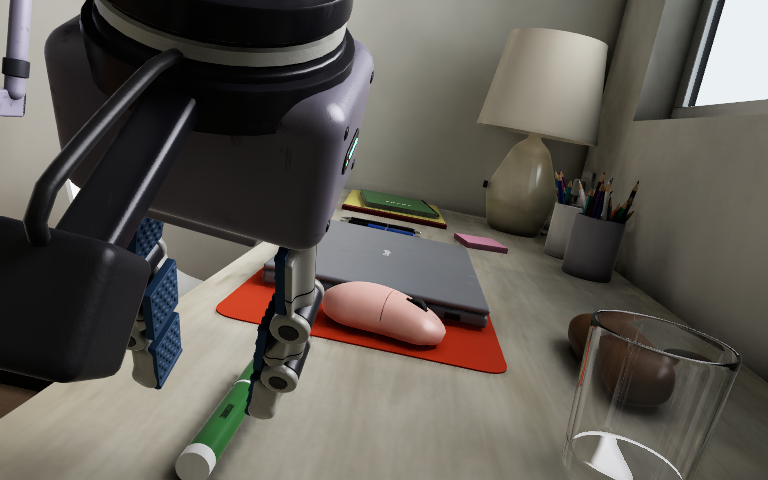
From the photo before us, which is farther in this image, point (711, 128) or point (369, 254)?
point (711, 128)

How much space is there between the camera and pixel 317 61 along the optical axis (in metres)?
0.146

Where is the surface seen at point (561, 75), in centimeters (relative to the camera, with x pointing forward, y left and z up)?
(116.0, -34.8, 32.2)

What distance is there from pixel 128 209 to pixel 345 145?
0.062 metres

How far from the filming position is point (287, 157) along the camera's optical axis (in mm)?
149

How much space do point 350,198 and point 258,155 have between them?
44.80 inches

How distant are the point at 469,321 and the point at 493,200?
29.43 inches

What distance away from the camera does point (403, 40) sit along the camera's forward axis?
1458mm

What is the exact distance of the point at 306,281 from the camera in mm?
207

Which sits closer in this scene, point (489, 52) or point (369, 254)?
point (369, 254)

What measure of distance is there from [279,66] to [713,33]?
122.8 centimetres

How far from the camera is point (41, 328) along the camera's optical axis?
0.308 feet

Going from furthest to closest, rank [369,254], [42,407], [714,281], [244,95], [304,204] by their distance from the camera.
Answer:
[714,281] → [369,254] → [42,407] → [304,204] → [244,95]

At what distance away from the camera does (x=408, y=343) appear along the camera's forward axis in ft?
1.650

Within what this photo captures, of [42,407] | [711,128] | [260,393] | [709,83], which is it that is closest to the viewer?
[260,393]

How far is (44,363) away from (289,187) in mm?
76

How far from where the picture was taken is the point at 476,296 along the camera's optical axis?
610 millimetres

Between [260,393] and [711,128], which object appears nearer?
[260,393]

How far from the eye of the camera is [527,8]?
142.5 cm

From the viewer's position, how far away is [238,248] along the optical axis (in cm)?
158.1

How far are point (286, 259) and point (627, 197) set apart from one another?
3.524ft

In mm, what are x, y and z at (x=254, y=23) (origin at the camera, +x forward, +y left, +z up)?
(127, 28, 46)

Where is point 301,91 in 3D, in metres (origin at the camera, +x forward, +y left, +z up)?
(0.141, 0.020, 0.035)
